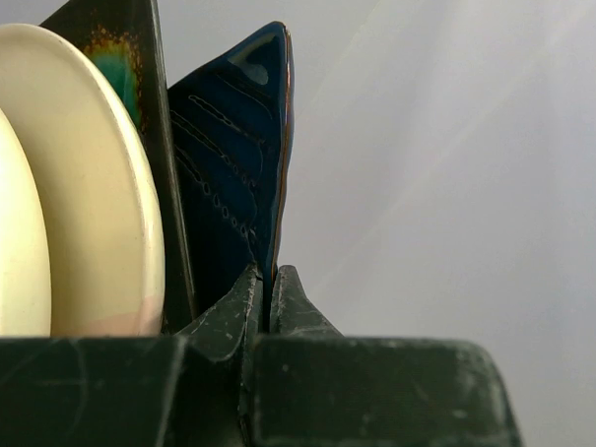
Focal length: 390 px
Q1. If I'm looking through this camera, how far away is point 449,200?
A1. Approx. 62.8 cm

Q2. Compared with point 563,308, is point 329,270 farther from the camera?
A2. Yes

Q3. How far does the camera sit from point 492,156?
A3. Approx. 59.5 cm

